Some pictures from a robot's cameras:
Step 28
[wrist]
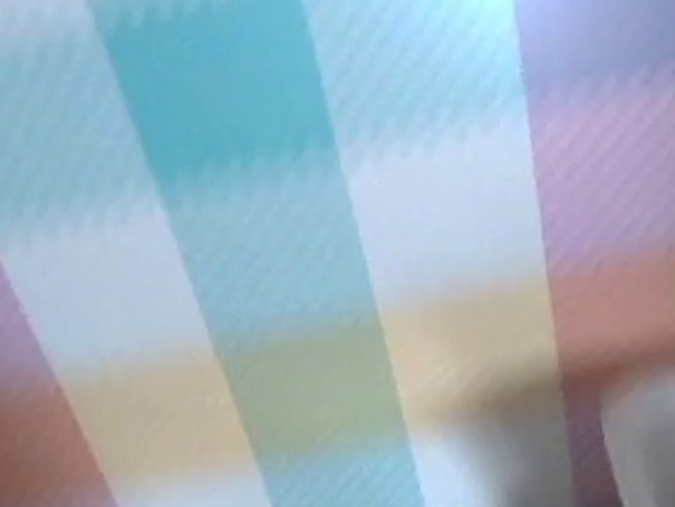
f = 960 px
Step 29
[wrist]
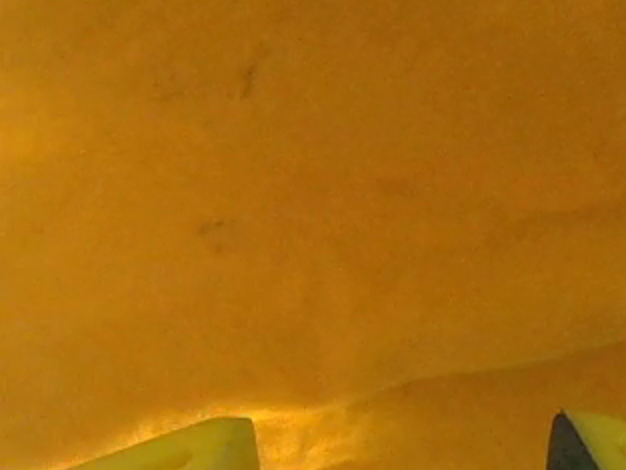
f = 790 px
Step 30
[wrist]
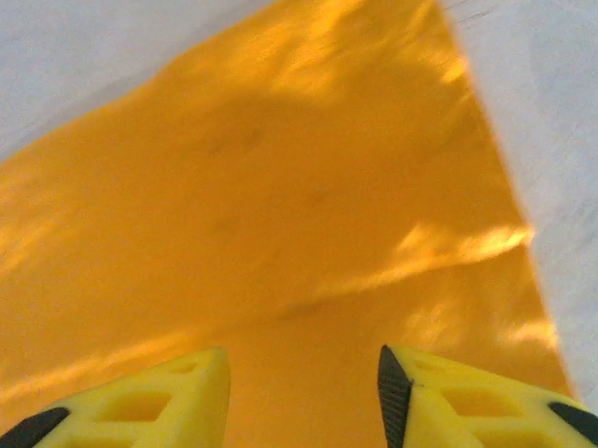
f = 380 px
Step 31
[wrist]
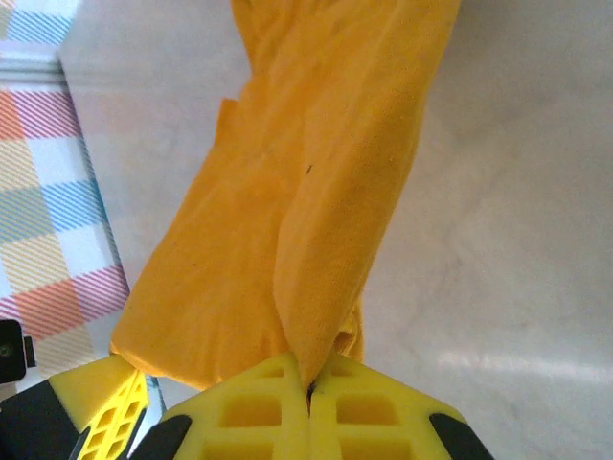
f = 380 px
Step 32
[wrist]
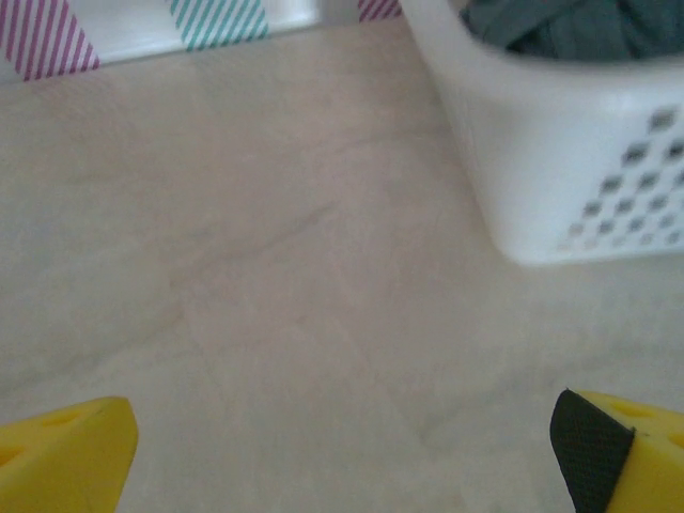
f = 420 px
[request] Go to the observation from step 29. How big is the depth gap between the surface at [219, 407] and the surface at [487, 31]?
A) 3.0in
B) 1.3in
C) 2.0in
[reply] C
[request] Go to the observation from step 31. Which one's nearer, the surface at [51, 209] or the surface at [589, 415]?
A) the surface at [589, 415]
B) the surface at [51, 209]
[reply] A
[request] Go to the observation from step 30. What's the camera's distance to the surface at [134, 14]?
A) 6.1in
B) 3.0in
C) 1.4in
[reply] A
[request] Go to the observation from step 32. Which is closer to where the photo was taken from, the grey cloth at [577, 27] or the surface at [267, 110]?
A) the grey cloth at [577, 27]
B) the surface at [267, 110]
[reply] A
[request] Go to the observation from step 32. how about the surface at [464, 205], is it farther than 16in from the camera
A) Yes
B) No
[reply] B
